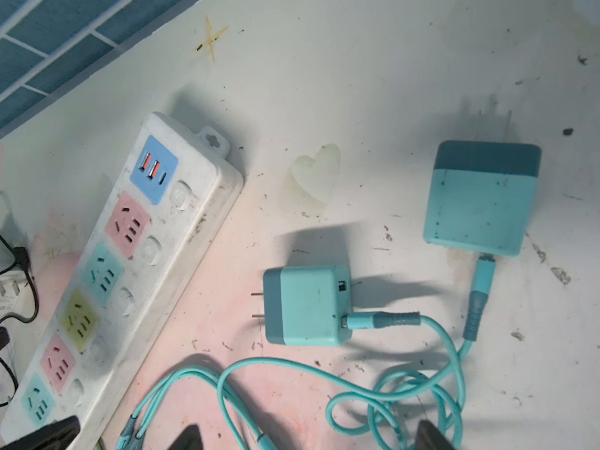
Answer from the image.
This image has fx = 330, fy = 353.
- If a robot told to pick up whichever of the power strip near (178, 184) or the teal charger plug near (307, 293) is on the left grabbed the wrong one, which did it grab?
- The teal charger plug.
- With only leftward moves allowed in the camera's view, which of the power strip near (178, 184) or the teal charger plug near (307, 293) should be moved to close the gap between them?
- The teal charger plug.
